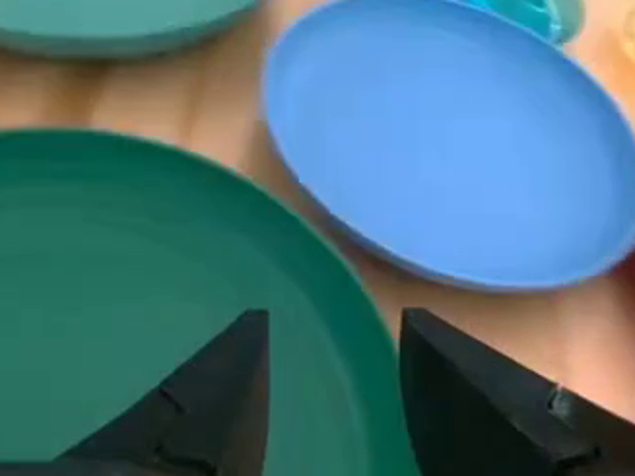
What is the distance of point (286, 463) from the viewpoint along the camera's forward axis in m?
0.214

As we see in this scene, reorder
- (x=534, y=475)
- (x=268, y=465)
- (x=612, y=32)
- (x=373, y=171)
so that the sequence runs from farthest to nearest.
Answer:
1. (x=612, y=32)
2. (x=373, y=171)
3. (x=268, y=465)
4. (x=534, y=475)

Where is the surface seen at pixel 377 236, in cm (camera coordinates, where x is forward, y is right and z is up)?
(27.7, 2.6, 0.1)

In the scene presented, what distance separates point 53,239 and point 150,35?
10.8 centimetres

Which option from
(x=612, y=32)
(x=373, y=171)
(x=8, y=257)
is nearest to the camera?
(x=8, y=257)

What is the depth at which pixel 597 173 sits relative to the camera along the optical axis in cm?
32.5

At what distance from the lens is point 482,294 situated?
0.285 metres

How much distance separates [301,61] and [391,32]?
0.228ft

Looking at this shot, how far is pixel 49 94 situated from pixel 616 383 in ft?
0.948

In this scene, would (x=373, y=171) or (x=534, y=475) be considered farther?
(x=373, y=171)

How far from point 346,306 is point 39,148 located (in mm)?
137

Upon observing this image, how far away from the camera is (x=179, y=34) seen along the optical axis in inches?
11.55

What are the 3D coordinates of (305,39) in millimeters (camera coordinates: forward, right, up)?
(323, -7, 103)

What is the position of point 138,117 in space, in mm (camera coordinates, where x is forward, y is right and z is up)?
(301, -88, 59)

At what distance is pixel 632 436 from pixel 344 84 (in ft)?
0.921

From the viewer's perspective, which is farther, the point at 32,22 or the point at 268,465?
the point at 32,22

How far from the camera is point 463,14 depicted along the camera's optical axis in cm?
36.9

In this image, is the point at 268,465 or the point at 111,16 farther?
the point at 111,16

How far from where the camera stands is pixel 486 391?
7.5 centimetres

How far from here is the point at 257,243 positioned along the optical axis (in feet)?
0.824

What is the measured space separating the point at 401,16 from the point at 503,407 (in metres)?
0.328

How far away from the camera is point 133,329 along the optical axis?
0.235 metres

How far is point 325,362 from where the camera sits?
0.763 ft
